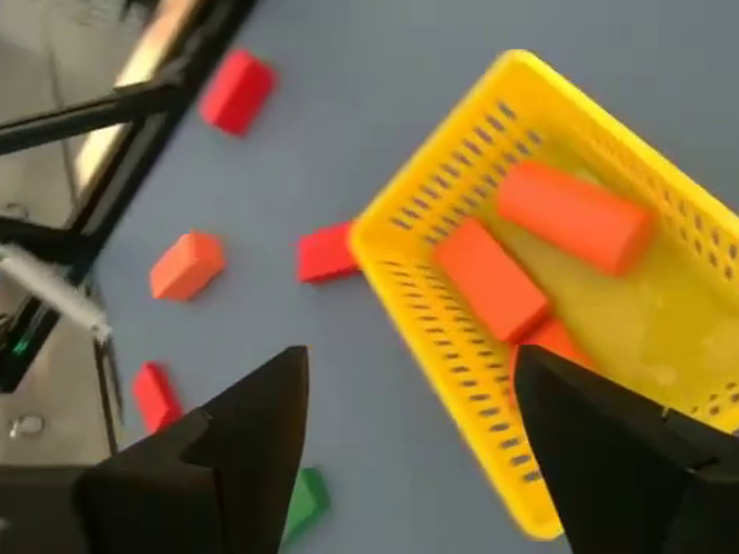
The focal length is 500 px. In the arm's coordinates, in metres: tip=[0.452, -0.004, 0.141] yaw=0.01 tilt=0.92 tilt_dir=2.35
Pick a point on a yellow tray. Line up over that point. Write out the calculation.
Yellow tray: at (716, 331)
Where the gripper would land: (610, 385)
Offset right in the image ≈ 0.040 m
Offset up in the image ≈ 0.019 m
Image right, in the arm's axes = (cos(yaw), sin(yaw)) = (cos(0.01), sin(0.01)) = (1.000, 0.010)
Image up, in the arm's axes = (-sin(yaw), cos(yaw)) = (-0.010, 1.000)
Move = offset right * image right + offset up * image up = 0.040 * (1.000, 0.010) + 0.019 * (-0.010, 1.000) = (0.040, 0.019) m
Goal = tip + move = (0.452, -0.004) + (0.040, 0.019) = (0.492, 0.015) m
Length of the move = sqrt(0.040^2 + 0.019^2) = 0.044 m
Lined up to begin with (within 0.02 m)? 0.044 >= 0.02, so no
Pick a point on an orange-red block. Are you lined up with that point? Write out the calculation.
Orange-red block: at (510, 307)
Where the gripper would land: (610, 385)
Offset right in the image ≈ -0.033 m
Offset up in the image ≈ 0.035 m
Image right, in the arm's axes = (cos(yaw), sin(yaw)) = (cos(0.01), sin(0.01)) = (1.000, 0.010)
Image up, in the arm's axes = (-sin(yaw), cos(yaw)) = (-0.010, 1.000)
Move = offset right * image right + offset up * image up = -0.033 * (1.000, 0.010) + 0.035 * (-0.010, 1.000) = (-0.033, 0.035) m
Goal = tip + move = (0.452, -0.004) + (-0.033, 0.035) = (0.419, 0.031) m
Length of the move = sqrt((-0.033)^2 + 0.035^2) = 0.048 m
Lined up (within 0.02 m)? 0.048 >= 0.02, so no
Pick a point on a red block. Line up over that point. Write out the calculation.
Red block: at (240, 90)
Where the gripper would land: (610, 385)
Offset right in the image ≈ -0.238 m
Offset up in the image ≈ 0.235 m
Image right, in the arm's axes = (cos(yaw), sin(yaw)) = (cos(0.01), sin(0.01)) = (1.000, 0.010)
Image up, in the arm's axes = (-sin(yaw), cos(yaw)) = (-0.010, 1.000)
Move = offset right * image right + offset up * image up = -0.238 * (1.000, 0.010) + 0.235 * (-0.010, 1.000) = (-0.240, 0.233) m
Goal = tip + move = (0.452, -0.004) + (-0.240, 0.233) = (0.212, 0.229) m
Length of the move = sqrt((-0.240)^2 + 0.233^2) = 0.334 m
Lined up to begin with (within 0.02 m)? 0.334 >= 0.02, so no
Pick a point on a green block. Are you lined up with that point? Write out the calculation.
Green block: at (308, 502)
Where the gripper would land: (610, 385)
Offset right in the image ≈ -0.166 m
Offset up in the image ≈ -0.062 m
Image right, in the arm's axes = (cos(yaw), sin(yaw)) = (cos(0.01), sin(0.01)) = (1.000, 0.010)
Image up, in the arm's axes = (-sin(yaw), cos(yaw)) = (-0.010, 1.000)
Move = offset right * image right + offset up * image up = -0.166 * (1.000, 0.010) + (-0.062) * (-0.010, 1.000) = (-0.165, -0.064) m
Goal = tip + move = (0.452, -0.004) + (-0.165, -0.064) = (0.287, -0.068) m
Length of the move = sqrt((-0.165)^2 + (-0.064)^2) = 0.177 m
Lined up (within 0.02 m)? 0.177 >= 0.02, so no
